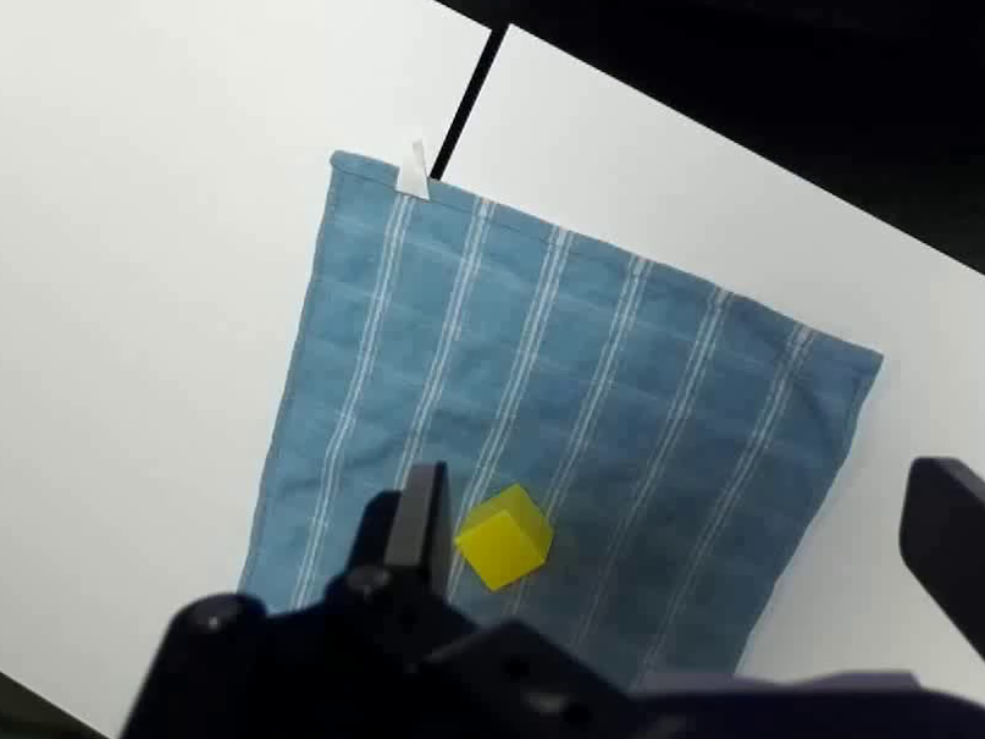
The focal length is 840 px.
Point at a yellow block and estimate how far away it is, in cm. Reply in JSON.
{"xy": [505, 531], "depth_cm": 59.7}
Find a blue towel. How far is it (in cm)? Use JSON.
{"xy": [512, 351], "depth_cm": 60.3}
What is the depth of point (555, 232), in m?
0.571
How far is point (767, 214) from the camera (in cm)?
53.9
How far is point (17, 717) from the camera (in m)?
1.224
